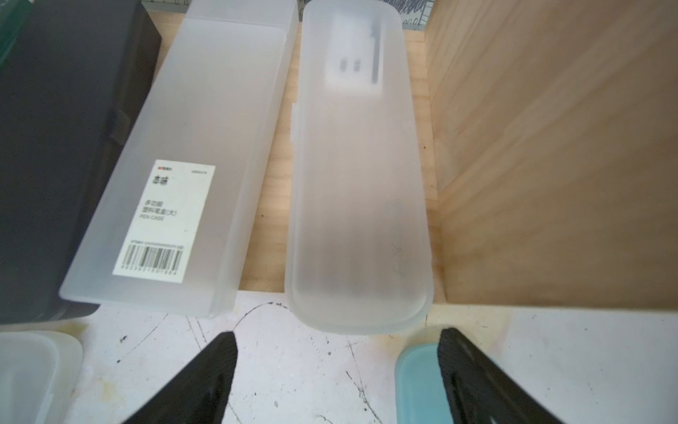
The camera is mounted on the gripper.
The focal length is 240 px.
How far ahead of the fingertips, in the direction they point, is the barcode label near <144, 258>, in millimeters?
25 mm
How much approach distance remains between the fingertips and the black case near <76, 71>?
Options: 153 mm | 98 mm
98 mm
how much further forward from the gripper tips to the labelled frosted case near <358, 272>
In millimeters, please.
28 mm
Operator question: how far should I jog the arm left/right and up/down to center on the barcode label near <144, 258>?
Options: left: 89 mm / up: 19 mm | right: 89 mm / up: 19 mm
left: 89 mm / up: 19 mm
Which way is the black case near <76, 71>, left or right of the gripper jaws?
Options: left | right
left
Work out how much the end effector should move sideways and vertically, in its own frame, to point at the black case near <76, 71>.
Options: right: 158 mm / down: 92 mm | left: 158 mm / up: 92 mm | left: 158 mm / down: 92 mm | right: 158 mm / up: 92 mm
left: 158 mm / up: 92 mm
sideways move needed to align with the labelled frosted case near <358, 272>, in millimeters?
Right: 10 mm
